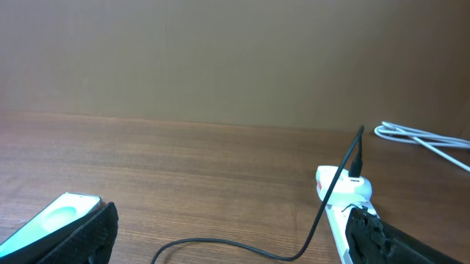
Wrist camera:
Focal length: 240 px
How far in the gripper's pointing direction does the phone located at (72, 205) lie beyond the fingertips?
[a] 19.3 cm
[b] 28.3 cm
a

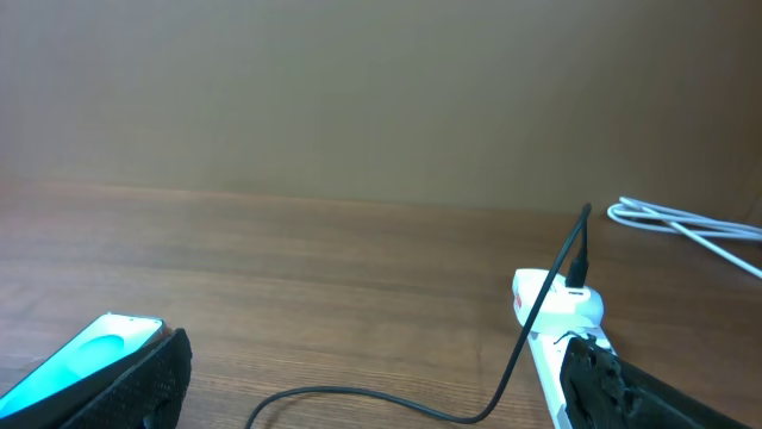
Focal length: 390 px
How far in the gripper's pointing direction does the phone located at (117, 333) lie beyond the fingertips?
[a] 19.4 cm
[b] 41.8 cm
a

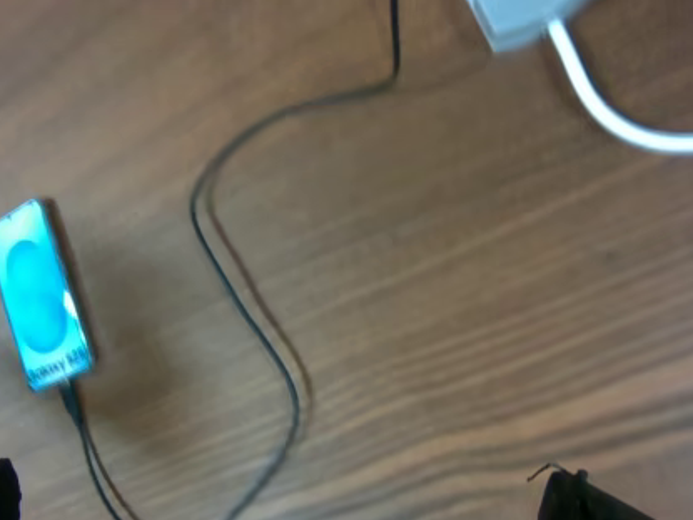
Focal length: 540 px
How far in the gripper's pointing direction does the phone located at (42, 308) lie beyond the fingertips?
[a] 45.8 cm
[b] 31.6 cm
b

